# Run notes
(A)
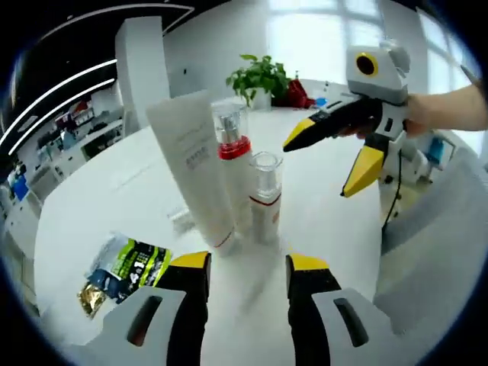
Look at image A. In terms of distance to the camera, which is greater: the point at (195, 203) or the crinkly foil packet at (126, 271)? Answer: crinkly foil packet at (126, 271)
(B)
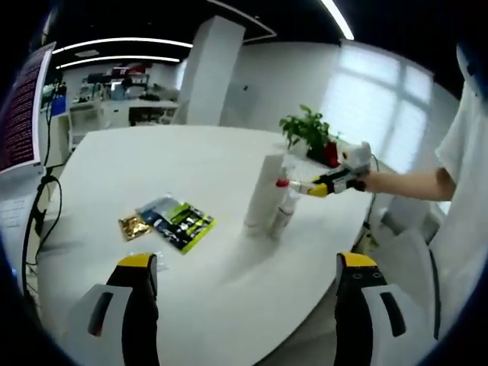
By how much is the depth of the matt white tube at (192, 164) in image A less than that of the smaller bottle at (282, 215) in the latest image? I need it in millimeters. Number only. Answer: 204
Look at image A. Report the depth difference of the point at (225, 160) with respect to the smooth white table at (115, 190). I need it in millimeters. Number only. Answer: -175
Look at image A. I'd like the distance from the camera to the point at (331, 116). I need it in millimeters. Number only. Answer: 151
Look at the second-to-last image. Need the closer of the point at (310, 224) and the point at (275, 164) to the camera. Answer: point at (275, 164)
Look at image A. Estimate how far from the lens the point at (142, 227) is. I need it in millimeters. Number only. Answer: 238
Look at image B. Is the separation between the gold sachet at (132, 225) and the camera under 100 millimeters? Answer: no
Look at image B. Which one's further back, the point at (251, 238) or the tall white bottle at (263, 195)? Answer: point at (251, 238)
